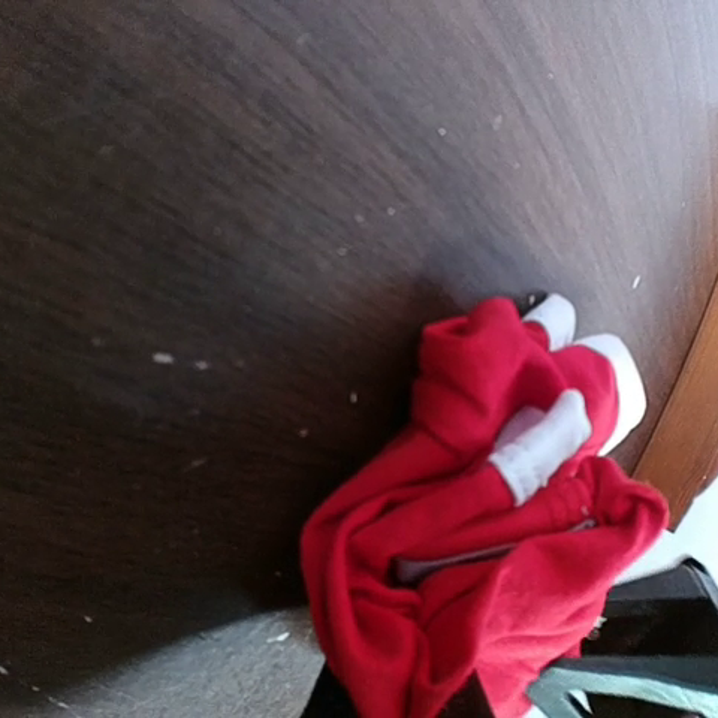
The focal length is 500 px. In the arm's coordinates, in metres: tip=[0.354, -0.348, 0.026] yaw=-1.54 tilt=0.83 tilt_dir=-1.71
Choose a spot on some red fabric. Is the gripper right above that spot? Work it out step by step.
Red fabric: at (495, 617)
Going straight down, the gripper lands at: (345, 586)
Offset right in the picture ≈ 0.006 m
Offset up in the picture ≈ 0.017 m (measured in the arm's xy plane; from this camera angle, the point appears below the landing spot)
Picture right, in the arm's axes = (cos(yaw), sin(yaw)) = (cos(-1.54), sin(-1.54)) = (0.031, -1.000)
Picture up, in the arm's axes = (-sin(yaw), cos(yaw)) = (1.000, 0.031)
Move = offset right · picture right + offset up · picture up = 0.006 · (0.031, -1.000) + 0.017 · (1.000, 0.031) = (0.017, -0.005) m
New position = tip + move = (0.354, -0.348) + (0.017, -0.005) = (0.371, -0.353) m
Distance to move = √(0.017² + (-0.005)²) = 0.018 m
Lined up (within 0.02 m)? 0.018 < 0.02, so yes
